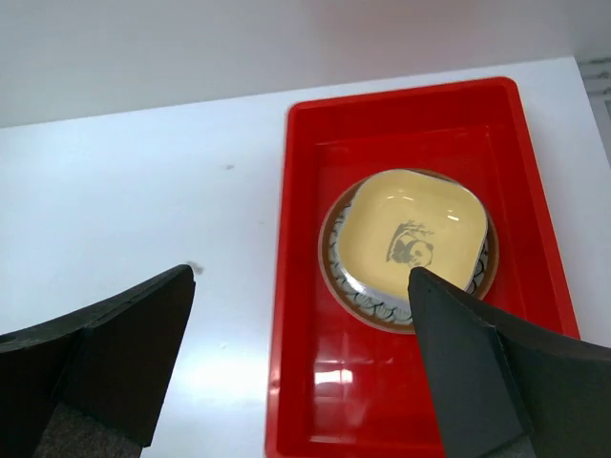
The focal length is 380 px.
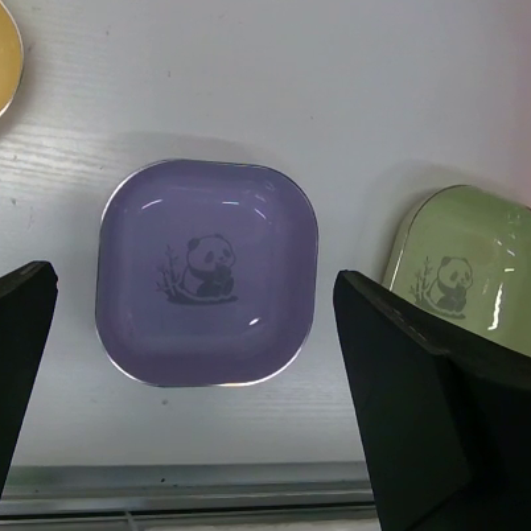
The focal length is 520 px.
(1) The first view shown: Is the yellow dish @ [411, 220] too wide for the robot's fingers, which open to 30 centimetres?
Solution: no
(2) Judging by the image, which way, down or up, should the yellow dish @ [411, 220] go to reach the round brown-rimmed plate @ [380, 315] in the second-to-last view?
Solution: down
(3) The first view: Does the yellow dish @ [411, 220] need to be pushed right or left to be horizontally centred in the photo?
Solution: left
